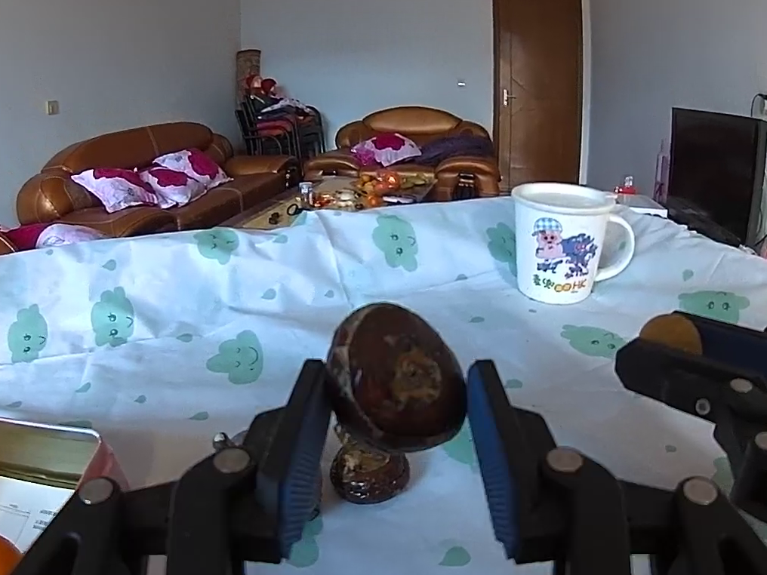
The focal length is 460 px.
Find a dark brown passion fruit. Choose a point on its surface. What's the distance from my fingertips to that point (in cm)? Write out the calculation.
Where the fingertips would meet: pixel (398, 376), depth ≈ 13.1 cm
Dark brown passion fruit: pixel (395, 379), depth ≈ 11.0 cm
Forward = object depth − fingertip depth = 11.0 − 13.1 = -2.1 cm
Right of the fingertips ≈ -0.1 cm
Down from the fingertips ≈ -0.5 cm
Straight-line distance = √(forward² + right² + down²) = √((-2.1)² + (-0.1)² + (-0.5)²) = 2.2 cm
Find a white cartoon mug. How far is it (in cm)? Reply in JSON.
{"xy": [563, 243], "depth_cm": 38.3}
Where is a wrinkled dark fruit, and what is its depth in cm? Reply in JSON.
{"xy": [371, 477], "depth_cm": 19.6}
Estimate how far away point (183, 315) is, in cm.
37.5
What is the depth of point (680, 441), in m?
0.221
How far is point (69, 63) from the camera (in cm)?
223.7
